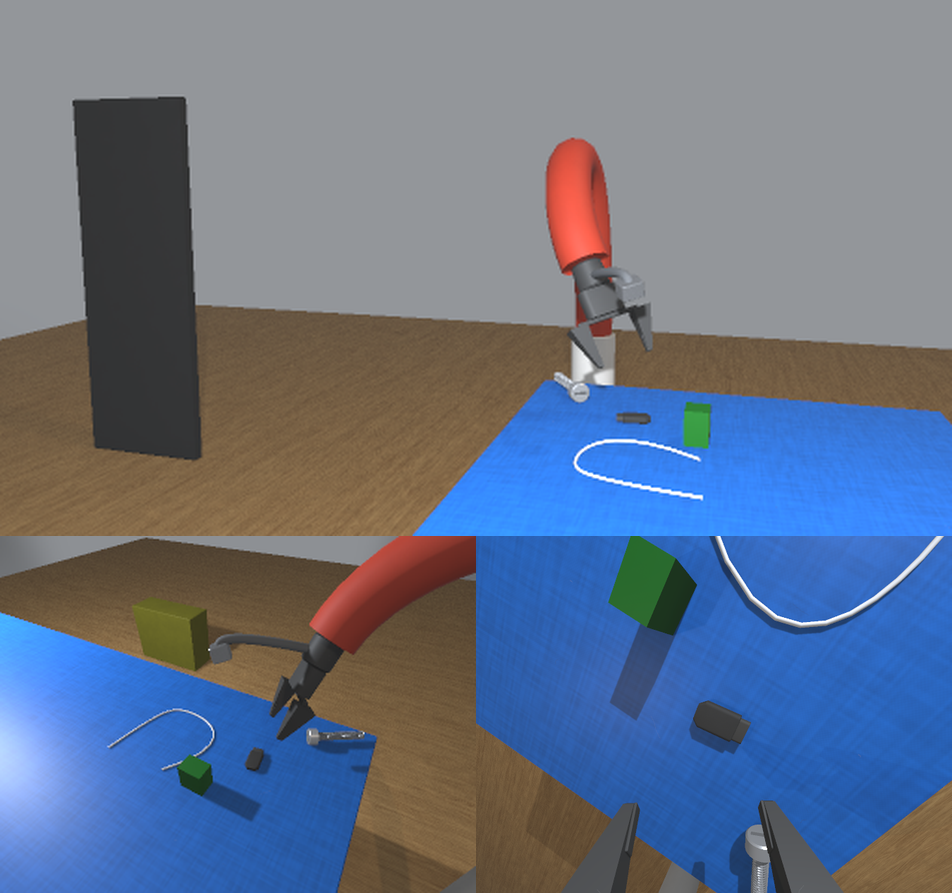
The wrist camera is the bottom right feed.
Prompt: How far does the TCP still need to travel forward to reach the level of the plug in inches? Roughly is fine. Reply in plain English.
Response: Counting only the direction the gripper points, the plug is ahead of the jaw tips by 3 inches.

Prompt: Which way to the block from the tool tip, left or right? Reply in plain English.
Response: To bring the tool in line with the block, nudge it left.

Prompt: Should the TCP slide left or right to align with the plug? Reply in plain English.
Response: In this image, the plug sits on the gripper's right.

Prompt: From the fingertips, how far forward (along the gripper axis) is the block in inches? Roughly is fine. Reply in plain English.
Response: In the gripper's forward direction, the gap from the tips to the block measures 4 inches.

